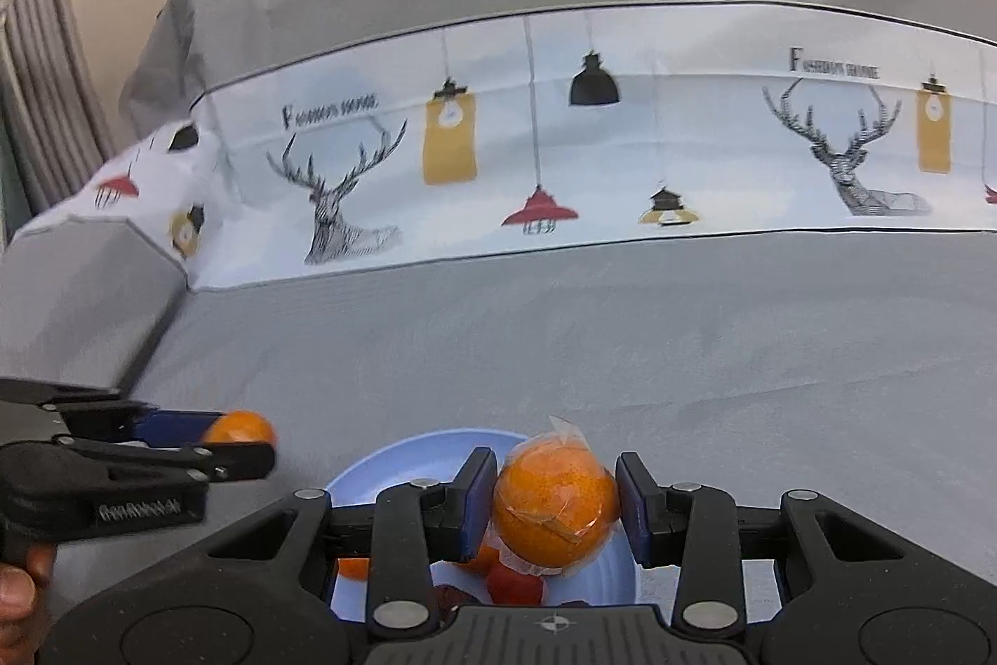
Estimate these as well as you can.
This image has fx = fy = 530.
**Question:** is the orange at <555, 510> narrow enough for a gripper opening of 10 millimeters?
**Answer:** no

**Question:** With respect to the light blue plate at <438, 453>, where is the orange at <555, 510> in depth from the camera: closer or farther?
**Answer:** closer

